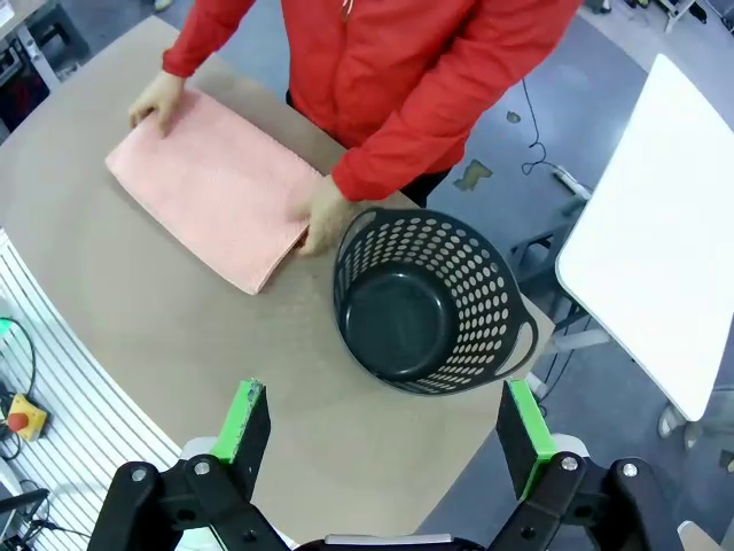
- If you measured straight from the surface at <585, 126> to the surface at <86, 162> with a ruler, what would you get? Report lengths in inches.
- 96.7 inches
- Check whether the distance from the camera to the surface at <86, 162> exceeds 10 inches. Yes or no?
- yes
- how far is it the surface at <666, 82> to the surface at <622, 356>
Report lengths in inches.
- 51.6 inches
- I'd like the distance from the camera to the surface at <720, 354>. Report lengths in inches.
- 32.4 inches
